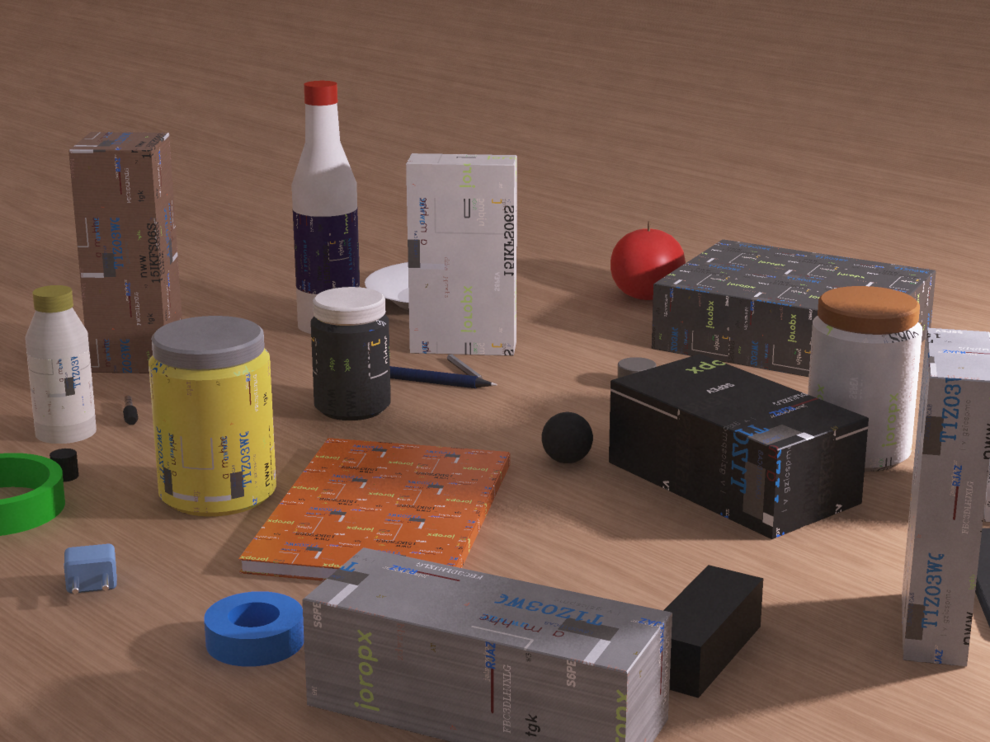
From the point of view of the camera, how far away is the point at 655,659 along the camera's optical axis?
0.939 m

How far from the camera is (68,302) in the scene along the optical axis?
133.9 cm

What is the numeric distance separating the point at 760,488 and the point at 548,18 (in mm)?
2279

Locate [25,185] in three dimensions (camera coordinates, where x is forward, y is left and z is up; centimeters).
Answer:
(212.8, 58.3, 23.0)

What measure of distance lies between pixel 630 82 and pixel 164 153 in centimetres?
138.3

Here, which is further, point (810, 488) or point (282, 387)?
point (282, 387)

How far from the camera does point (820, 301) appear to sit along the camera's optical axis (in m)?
1.298

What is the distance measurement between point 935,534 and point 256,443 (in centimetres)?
48.4

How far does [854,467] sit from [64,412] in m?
0.612

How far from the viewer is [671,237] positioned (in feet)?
5.529

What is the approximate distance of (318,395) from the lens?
4.613 feet

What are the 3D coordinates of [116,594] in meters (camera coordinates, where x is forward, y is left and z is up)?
(1.125, 0.248, -0.147)

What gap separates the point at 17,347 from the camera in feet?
5.162

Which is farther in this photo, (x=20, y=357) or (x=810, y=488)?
(x=20, y=357)

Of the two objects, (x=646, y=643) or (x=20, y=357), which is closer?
(x=646, y=643)

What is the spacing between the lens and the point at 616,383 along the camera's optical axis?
129.6 cm

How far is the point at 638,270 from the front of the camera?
5.456ft

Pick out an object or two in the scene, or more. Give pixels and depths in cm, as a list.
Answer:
- ball (567, 437): 130.1 cm
- jar (212, 415): 120.3 cm
